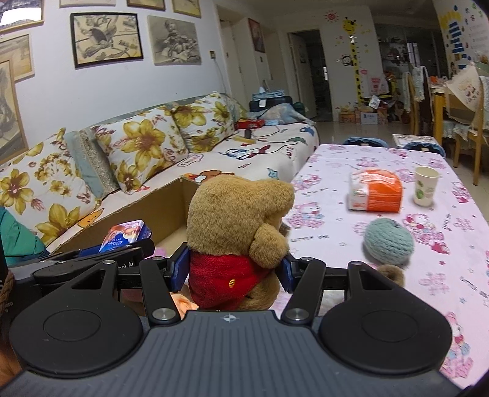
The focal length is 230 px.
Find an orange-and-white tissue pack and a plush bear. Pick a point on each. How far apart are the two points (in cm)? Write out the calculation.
Orange-and-white tissue pack: pixel (376, 195), depth ≈ 39.9 cm
Plush bear: pixel (241, 229), depth ≈ 10.9 cm
Gap across the image ≈ 29.3 cm
Depth gap = 39.9 - 10.9 = 29.0 cm
Total distance = √(gap across the image² + depth gap²) = √(29.3² + 29.0²) = 41.2 cm
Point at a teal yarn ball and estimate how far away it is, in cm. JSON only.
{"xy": [388, 241], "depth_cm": 27.3}
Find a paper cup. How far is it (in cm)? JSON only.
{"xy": [425, 189], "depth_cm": 36.6}
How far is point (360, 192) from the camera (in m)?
0.415
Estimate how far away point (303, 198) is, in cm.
53.7
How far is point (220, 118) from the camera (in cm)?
152.6
